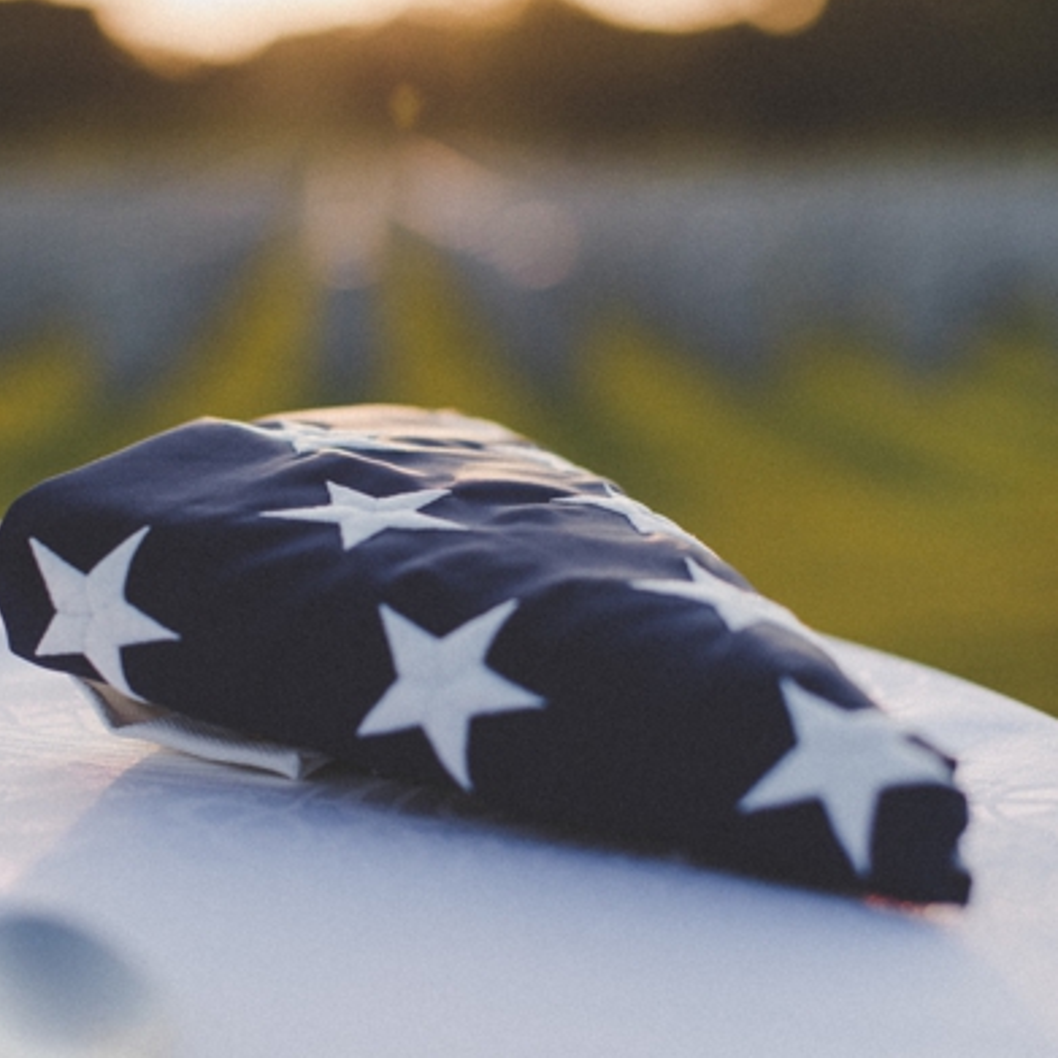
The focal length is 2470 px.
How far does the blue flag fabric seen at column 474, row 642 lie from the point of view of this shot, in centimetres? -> Somewhere near 66.4 cm.
